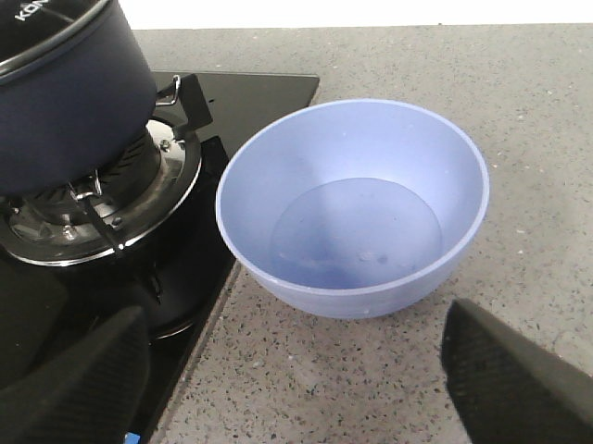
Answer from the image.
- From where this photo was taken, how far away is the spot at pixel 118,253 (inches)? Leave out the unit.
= 13.0
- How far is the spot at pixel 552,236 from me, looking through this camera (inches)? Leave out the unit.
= 11.4
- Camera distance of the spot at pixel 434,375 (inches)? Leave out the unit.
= 9.7
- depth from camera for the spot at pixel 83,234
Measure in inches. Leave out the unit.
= 13.4
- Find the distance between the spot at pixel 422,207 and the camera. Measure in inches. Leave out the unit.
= 12.0
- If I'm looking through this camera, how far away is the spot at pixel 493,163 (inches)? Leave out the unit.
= 13.4
